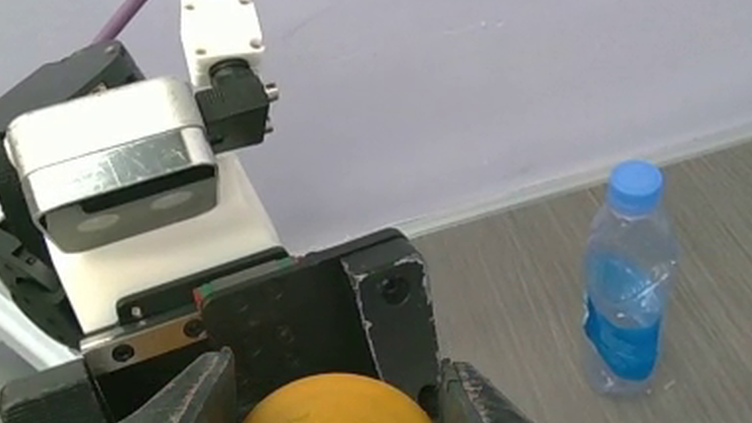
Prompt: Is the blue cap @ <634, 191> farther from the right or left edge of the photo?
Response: left

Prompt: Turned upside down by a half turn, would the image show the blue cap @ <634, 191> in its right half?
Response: no

